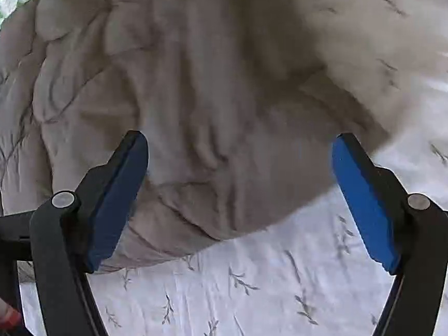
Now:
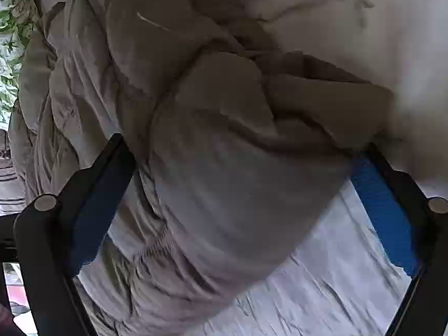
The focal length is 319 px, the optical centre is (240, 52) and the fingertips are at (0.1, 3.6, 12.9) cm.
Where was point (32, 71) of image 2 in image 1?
out of view
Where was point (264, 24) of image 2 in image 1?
[319, 61]
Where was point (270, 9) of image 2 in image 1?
[329, 55]
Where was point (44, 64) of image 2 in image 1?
out of view
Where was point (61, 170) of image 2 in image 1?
[101, 92]
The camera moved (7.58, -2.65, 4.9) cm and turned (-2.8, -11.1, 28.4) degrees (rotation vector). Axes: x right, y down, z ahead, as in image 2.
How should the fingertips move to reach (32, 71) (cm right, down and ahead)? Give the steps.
Same point in image 1: out of view, so can't triangulate
Estimated depth ≈ 26.9 cm
Right of the camera ≈ -20.7 cm
Down from the camera ≈ 1.9 cm
From the fingertips = (right, down, depth) - fingertips = (-20.7, 1.9, 26.9) - (0.1, 3.6, 12.9) = (-20.8, -1.7, 14.0) cm
Between the fingers? no
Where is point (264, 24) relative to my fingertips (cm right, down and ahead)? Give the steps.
Same point in image 1: (319, 61)
Lens distortion: small
Corrected for the turn = (319, 61) rotated by (2.8, 11.1, -28.4) degrees = (377, -11)
Shift in x = 377 - 264 = 113 px
Pixels from centre = 377 - 240 = 137 px
Depth = (focal length * move right - pixels from centre * move ahead) / shift = (319 * 7.58 - 137 * 4.9) / 113 = (2418.02 - 671.3) / 113 = 1746.72 / 113 = 15.5 cm
Right of the camera = (x - centre x) * depth / focal length = (264 - 240) * 15.5 / 319 = 1.2 cm
Down from the camera = (y - centre y) * depth / focal length = (24 - 52) * 15.5 / 319 = -1.4 cm
From the fingertips = (right, down, depth) - fingertips = (1.2, -1.4, 15.5) - (0.1, 3.6, 12.9) = (1.1, -5.0, 2.6) cm
Between the fingers? no
